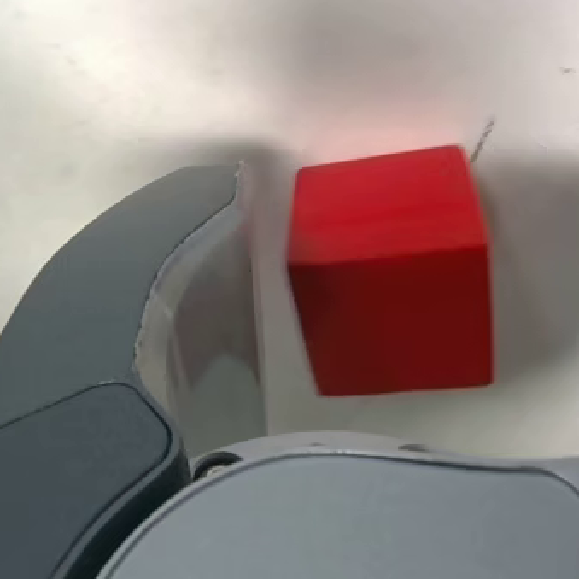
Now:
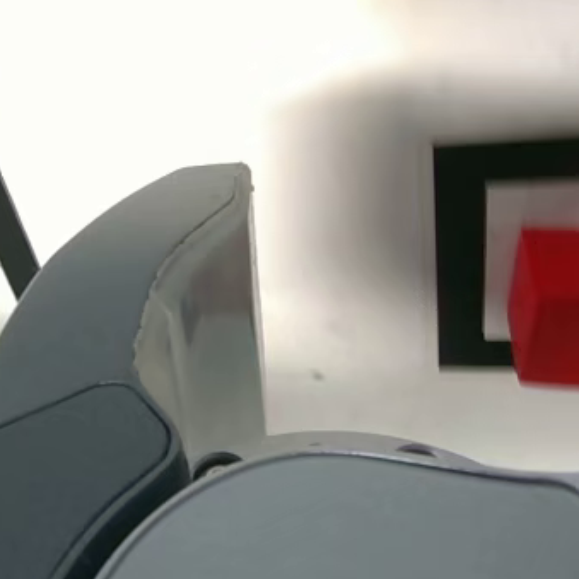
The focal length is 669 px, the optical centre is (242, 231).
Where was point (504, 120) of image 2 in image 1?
out of view
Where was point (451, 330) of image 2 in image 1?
out of view
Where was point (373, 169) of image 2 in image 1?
out of view
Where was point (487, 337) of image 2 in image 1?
out of view
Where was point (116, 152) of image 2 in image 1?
out of view
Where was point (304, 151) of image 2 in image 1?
out of view
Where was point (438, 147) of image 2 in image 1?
out of view
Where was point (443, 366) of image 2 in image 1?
out of view
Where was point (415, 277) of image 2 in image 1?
out of view
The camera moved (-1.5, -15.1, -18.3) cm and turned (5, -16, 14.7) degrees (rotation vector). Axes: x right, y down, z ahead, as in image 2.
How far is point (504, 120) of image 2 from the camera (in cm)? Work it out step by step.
Match in image 1: out of view, so can't triangulate
Depth by eye ≈ 21.9 cm
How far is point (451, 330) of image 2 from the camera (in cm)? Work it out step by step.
Match in image 1: out of view, so can't triangulate
Depth by eye ≈ 27.0 cm
